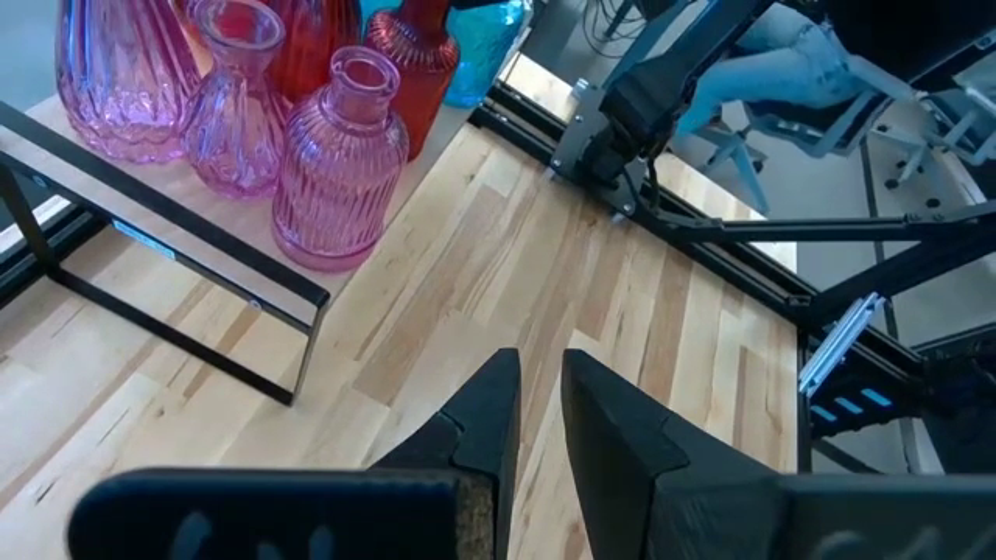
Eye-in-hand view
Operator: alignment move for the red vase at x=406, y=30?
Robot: You'd go 65 millimetres to the left and 94 millimetres up.
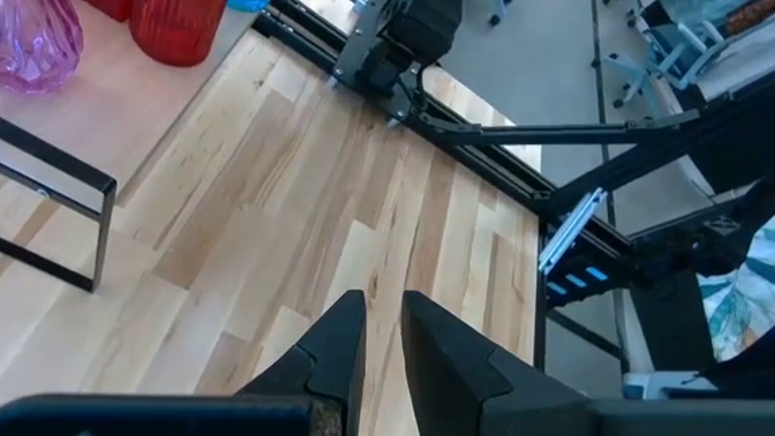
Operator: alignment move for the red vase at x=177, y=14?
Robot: You'd go 129 millimetres to the left and 96 millimetres up.
